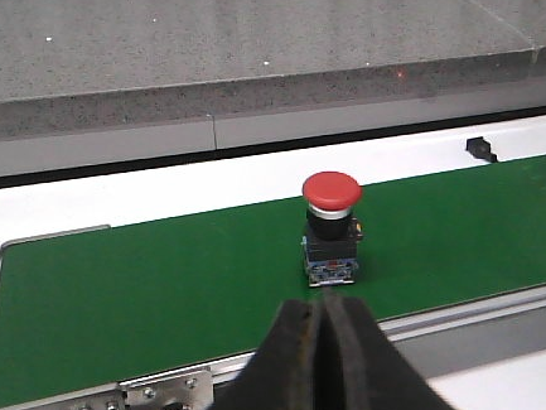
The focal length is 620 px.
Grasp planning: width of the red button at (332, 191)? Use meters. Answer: 0.04m
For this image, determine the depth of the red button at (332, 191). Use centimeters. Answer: 38cm
